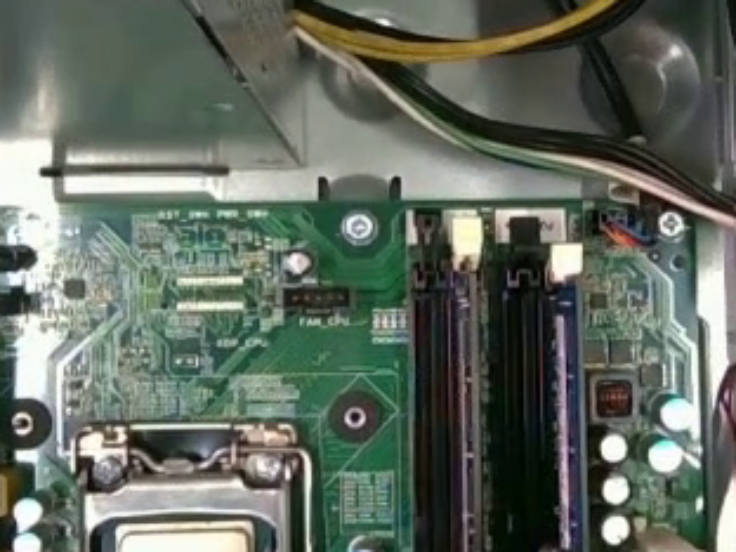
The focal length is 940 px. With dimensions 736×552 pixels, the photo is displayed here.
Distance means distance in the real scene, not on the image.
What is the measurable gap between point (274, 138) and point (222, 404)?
68mm

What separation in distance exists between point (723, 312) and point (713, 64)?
6.2 centimetres

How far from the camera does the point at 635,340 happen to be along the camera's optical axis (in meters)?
0.214

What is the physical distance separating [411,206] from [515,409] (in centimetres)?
5.2

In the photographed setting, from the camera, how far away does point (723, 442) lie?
0.732 ft

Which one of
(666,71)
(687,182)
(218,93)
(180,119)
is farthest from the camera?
(666,71)

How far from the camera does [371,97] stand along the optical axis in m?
0.226

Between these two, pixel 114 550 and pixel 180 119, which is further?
pixel 114 550

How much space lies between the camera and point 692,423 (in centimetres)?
20.7

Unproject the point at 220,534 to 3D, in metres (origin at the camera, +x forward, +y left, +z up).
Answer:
(0.210, 0.032, -0.057)

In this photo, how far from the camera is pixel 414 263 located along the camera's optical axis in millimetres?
213

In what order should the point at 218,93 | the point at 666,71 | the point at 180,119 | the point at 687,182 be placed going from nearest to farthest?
the point at 218,93 → the point at 180,119 → the point at 687,182 → the point at 666,71

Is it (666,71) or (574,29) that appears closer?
(574,29)

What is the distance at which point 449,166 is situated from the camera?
0.225m

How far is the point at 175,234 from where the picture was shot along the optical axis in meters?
0.218

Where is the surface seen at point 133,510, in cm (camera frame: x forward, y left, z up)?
(21.1, 5.1, -5.2)

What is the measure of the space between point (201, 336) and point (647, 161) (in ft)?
0.358

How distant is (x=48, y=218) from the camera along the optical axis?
8.59 inches

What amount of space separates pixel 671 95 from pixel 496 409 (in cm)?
8.9

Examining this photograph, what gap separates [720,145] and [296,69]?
0.105 metres

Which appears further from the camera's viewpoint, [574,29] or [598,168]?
[598,168]

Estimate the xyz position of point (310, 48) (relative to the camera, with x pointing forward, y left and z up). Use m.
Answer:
(0.227, 0.014, 0.055)

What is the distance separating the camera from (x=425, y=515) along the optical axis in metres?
0.209
